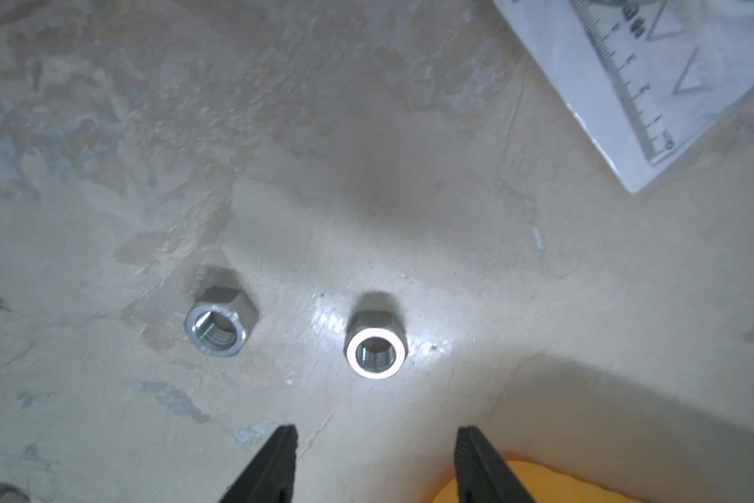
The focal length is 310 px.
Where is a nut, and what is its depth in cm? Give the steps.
Location: (221, 317)
Edge pixels: (202, 351), (239, 290)
Span in the image = √((239 − 202)² + (351 − 290)²) = 71 px
True span ≈ 2.7 cm
Depth = focal length × true span / span in the image = 310 × 2.7 / 71 = 11.8 cm
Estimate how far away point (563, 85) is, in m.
0.095
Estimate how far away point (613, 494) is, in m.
0.164
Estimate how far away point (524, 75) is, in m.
0.097
